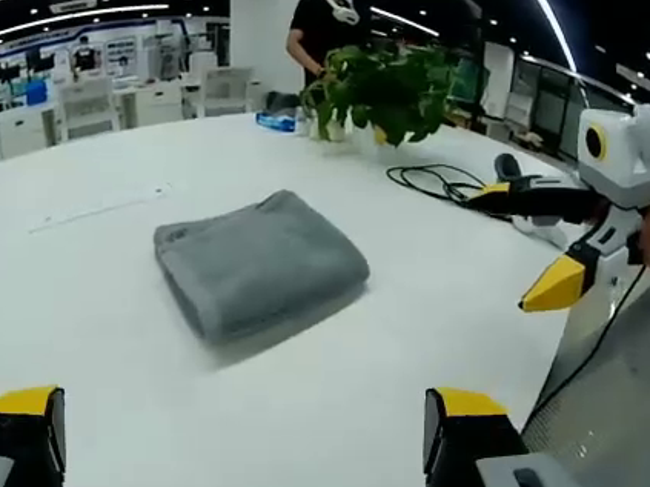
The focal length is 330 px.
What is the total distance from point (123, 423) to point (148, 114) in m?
2.697

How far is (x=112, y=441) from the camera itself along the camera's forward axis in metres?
0.161

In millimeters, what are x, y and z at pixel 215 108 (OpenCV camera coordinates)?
(-899, -1178, 2532)

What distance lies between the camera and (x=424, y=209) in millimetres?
574

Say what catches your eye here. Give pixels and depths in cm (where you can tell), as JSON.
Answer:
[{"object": "black cable", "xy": [441, 185]}, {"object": "potted plant", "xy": [383, 89], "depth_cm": 67.6}, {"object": "compact folded stack mid-table", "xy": [8, 286], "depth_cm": 24.8}, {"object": "white counter", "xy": [54, 317], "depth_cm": 23.7}, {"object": "grey towel", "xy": [258, 265], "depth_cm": 30.5}]

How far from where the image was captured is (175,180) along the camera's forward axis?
552 mm

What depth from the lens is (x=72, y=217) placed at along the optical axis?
400 millimetres

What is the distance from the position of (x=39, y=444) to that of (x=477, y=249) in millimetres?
534

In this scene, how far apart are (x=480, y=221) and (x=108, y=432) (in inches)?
24.71

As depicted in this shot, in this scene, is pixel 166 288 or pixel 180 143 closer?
pixel 166 288

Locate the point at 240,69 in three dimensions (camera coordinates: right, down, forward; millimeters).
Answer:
(-675, -1528, 2501)

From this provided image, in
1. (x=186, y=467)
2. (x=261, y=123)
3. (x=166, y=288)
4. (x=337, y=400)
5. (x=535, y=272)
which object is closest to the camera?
(x=186, y=467)

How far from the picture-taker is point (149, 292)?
0.299 metres

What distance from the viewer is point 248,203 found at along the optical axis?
501 mm

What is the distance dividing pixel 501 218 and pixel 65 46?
258.87 inches

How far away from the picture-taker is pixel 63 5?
3155mm

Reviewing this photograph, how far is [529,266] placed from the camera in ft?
1.512

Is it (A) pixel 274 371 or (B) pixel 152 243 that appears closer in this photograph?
(A) pixel 274 371
